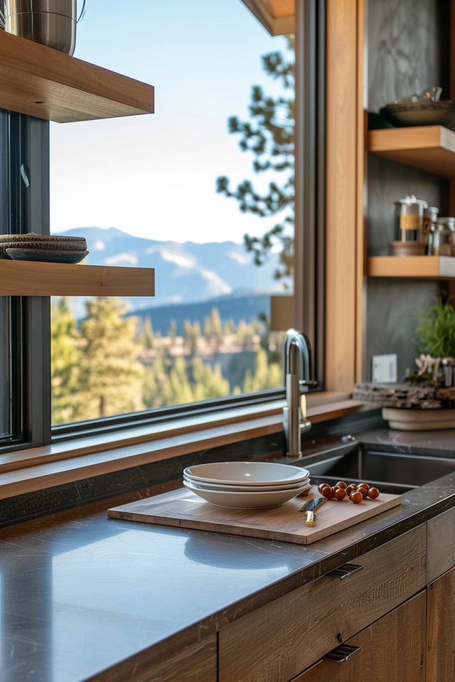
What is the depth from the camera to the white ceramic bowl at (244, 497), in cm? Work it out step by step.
Edges: (183, 484), (306, 489)
Real span parallel to the image plane ≈ 23.1 cm
Span in the image = √((306 - 183)² + (489 - 484)²) = 123 px
Focal length ≈ 870 px
Distance = focal length · real span / span in the image = 870 · 23.1 / 123 = 163.4 cm
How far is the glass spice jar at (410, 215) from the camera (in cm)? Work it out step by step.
Edges: (411, 195), (411, 242)
Real span parallel to the image plane ≈ 16.5 cm
Span in the image = 242 - 195 = 47 px
Distance = focal length · real span / span in the image = 870 · 16.5 / 47 = 305.4 cm
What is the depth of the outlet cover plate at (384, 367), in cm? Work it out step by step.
Edges: (384, 354), (384, 383)
Real span parallel to the image plane ≈ 10.8 cm
Span in the image = 383 - 354 = 29 px
Distance = focal length · real span / span in the image = 870 · 10.8 / 29 = 324.0 cm
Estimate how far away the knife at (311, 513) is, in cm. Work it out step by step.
Edges: (320, 496), (306, 525)
Real span parallel to the image plane ≈ 6.2 cm
Span in the image = √((320 - 306)² + (525 - 496)²) = 32 px
Distance = focal length · real span / span in the image = 870 · 6.2 / 32 = 168.6 cm
